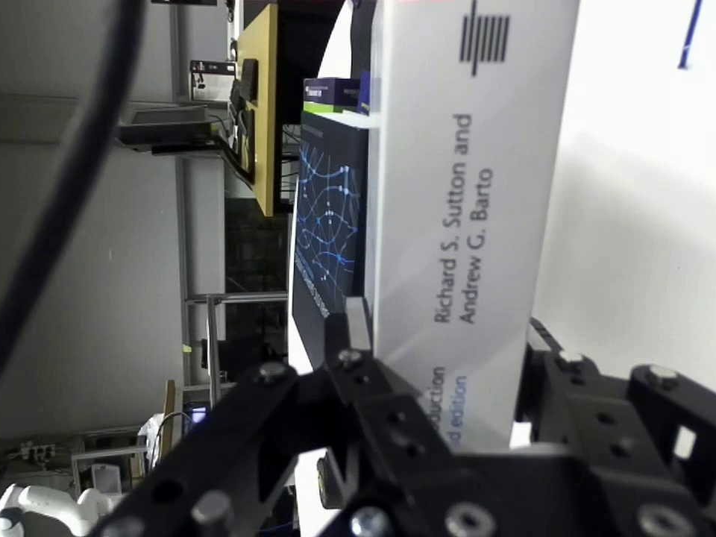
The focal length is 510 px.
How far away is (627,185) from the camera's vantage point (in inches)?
9.68

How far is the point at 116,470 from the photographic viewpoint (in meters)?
4.225

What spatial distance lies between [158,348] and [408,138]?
15.675 feet

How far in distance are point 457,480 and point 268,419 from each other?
42 mm

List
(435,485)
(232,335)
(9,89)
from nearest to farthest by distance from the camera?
1. (435,485)
2. (9,89)
3. (232,335)

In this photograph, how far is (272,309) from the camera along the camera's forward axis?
467.4 cm

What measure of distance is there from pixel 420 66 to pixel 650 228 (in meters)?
0.174

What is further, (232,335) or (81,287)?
(232,335)

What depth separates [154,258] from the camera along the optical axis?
4258mm

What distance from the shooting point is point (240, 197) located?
14.674 ft

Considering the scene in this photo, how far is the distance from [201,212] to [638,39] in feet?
14.372

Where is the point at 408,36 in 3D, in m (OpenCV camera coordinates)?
(0.010, -0.048, 0.107)

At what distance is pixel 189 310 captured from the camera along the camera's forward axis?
4.465 m

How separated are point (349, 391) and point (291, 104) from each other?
1.634 m

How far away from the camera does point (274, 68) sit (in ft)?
4.862

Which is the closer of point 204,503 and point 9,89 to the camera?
point 204,503

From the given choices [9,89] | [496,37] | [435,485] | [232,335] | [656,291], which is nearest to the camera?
[435,485]

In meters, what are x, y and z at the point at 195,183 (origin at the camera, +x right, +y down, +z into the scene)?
(-1.389, -0.721, 4.265)

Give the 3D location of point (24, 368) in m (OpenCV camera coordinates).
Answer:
(-2.828, 0.852, 4.175)

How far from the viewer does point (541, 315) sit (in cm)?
30.8

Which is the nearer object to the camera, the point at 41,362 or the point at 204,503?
the point at 204,503

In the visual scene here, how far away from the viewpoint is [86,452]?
4442 millimetres

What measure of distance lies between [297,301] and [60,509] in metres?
2.404
